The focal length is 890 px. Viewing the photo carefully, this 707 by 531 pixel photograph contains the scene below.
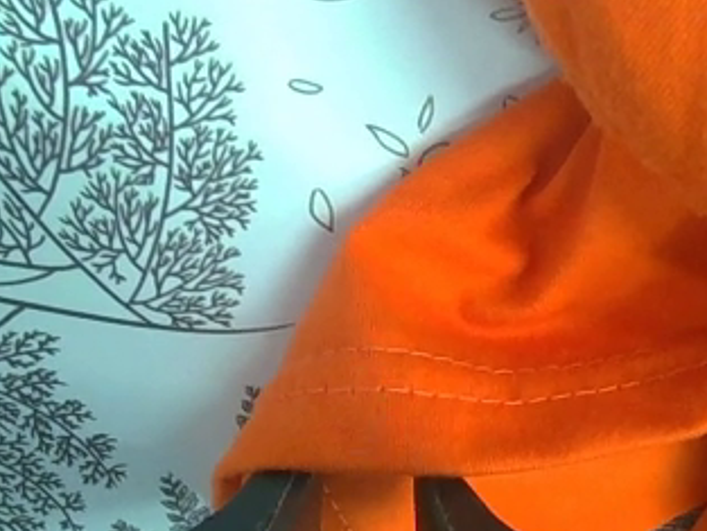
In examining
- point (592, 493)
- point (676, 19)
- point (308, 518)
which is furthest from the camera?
point (592, 493)

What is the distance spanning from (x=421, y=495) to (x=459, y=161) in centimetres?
4.9

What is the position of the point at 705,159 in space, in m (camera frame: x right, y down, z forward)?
(0.040, -0.012, 0.100)

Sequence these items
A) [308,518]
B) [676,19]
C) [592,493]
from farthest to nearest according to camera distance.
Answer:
[592,493], [308,518], [676,19]

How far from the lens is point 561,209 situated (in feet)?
0.433

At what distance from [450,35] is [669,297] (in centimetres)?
5.2

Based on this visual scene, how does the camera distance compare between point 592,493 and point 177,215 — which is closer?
point 177,215

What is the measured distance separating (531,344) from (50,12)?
8.2 centimetres

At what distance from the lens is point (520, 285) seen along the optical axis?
136 millimetres

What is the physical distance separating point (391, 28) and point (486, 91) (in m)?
0.018

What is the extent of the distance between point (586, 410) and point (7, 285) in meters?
0.087

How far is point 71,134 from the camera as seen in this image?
121 millimetres

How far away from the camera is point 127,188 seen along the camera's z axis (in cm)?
12.6

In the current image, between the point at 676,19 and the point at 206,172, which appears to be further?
the point at 206,172

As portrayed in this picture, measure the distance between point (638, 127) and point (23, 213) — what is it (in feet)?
0.265

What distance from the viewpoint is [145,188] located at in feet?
0.414

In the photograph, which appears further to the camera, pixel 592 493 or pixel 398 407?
pixel 592 493

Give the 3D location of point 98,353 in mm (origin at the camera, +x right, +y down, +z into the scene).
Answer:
(-38, 13, 133)

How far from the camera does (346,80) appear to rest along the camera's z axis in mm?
128

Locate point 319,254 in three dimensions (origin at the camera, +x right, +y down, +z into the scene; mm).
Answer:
(-5, -1, 137)

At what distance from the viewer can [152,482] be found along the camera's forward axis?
14.4 centimetres

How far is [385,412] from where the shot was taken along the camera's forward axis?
0.130m

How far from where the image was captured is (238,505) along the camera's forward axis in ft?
0.355
